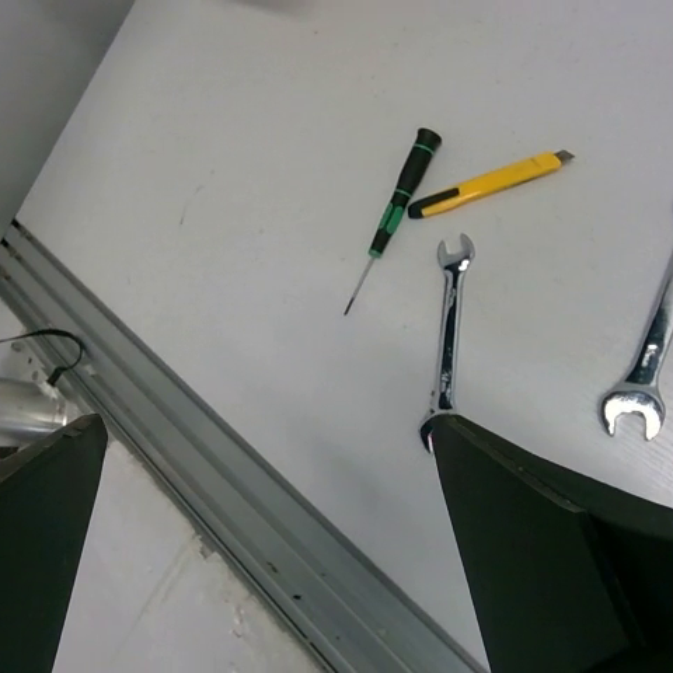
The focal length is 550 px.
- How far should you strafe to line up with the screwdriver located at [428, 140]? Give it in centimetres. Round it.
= right: 12
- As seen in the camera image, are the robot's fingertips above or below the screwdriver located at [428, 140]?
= below
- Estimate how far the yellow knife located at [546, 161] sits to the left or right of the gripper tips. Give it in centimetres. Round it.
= right: 18
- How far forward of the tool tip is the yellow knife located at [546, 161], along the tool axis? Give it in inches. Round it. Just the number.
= 10
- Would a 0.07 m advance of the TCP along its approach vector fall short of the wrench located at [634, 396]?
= yep
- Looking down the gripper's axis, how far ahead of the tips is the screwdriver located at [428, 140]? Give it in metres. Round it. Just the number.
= 0.29
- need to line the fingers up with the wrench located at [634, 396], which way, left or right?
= right
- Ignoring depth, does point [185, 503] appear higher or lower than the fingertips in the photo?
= lower
